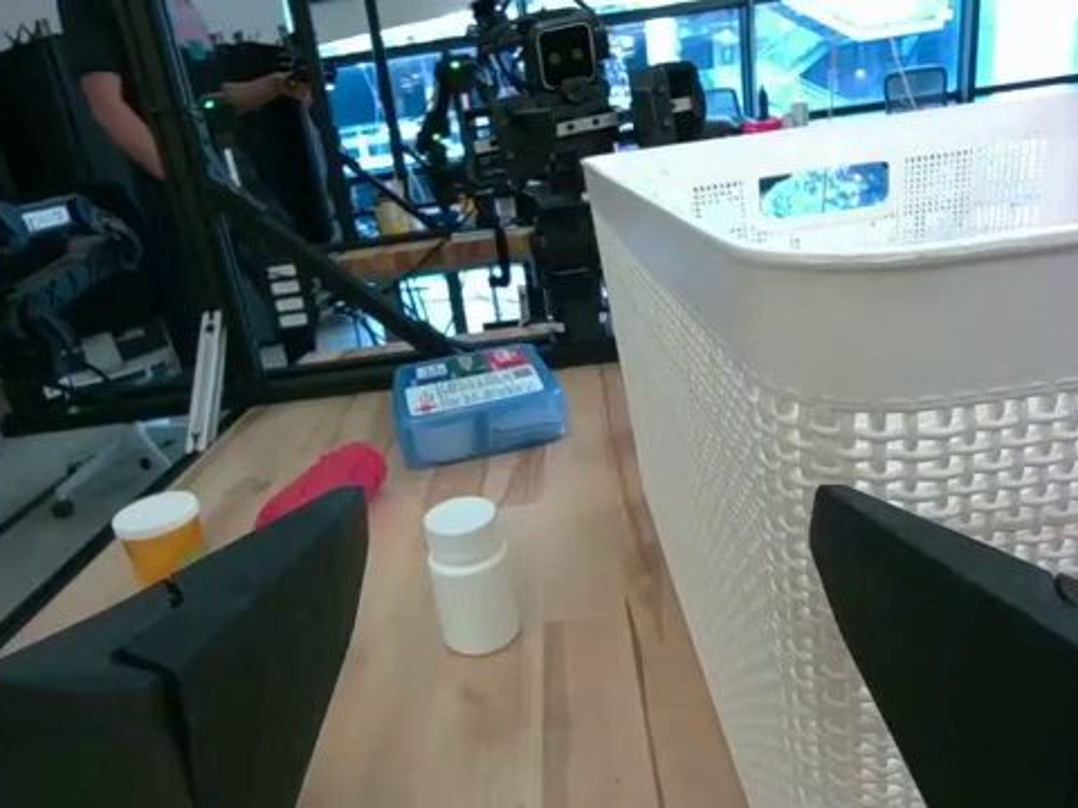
If the arm picks up the white bottle @ (477, 598) and sets it down on the white cap @ (162, 512), is its sideways motion in the image leftward? Yes.
Would the centre of the photo get closer to the white cap @ (162, 512) if the white cap @ (162, 512) were nudged slightly leftward? No.
